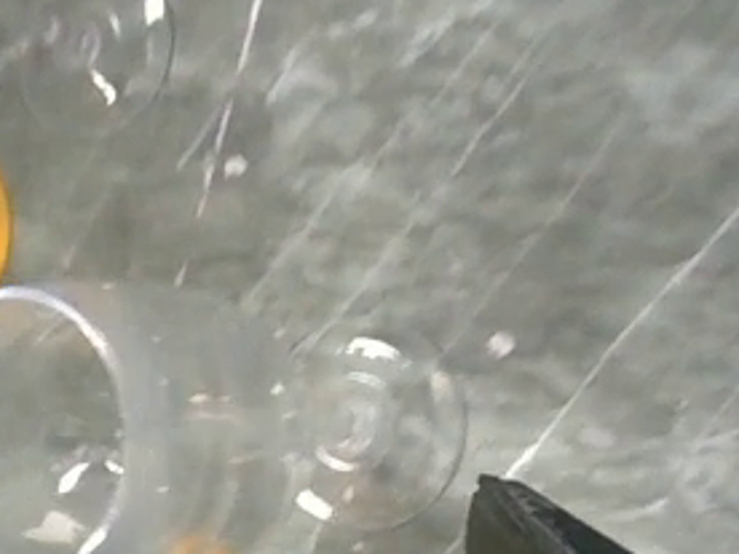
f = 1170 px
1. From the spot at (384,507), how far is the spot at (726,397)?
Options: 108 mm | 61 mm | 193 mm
108 mm
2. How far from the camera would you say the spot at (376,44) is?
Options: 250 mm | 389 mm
389 mm
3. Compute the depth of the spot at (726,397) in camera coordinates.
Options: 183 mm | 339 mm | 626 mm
339 mm
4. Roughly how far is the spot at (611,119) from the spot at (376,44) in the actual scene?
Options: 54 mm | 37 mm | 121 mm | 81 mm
81 mm
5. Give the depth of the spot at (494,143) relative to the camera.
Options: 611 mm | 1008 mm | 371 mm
371 mm
